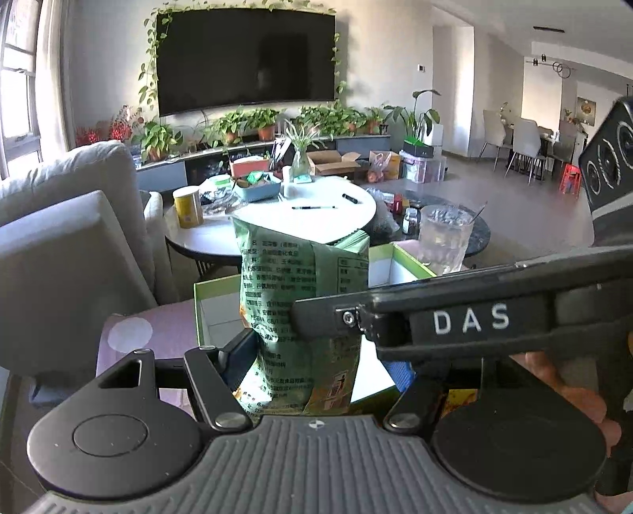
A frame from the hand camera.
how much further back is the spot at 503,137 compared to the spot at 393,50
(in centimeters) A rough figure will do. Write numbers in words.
eighty-six centimetres

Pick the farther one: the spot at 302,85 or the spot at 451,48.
the spot at 451,48

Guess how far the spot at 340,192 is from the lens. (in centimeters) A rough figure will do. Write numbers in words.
one hundred ten centimetres

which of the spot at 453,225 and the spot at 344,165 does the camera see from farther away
the spot at 344,165

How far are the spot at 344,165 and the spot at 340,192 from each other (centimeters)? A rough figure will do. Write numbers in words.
one hundred thirty-one centimetres

